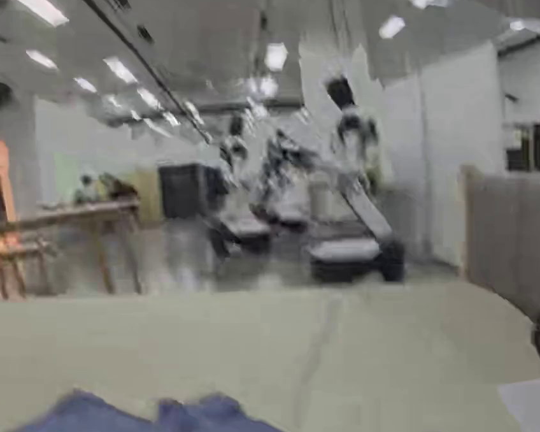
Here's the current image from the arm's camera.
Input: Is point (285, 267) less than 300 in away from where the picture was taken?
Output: yes
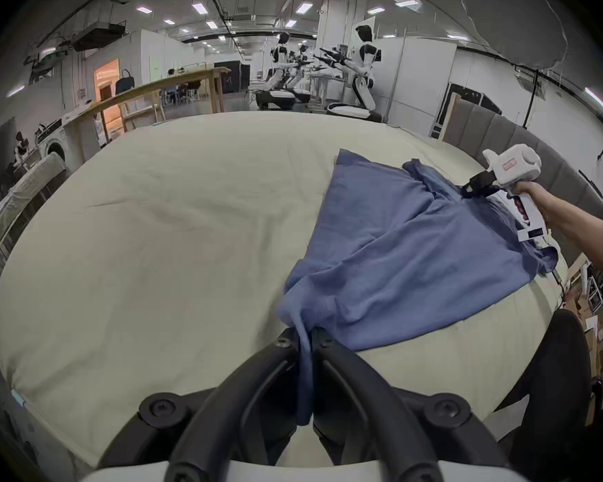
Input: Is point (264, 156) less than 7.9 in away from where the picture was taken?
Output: no
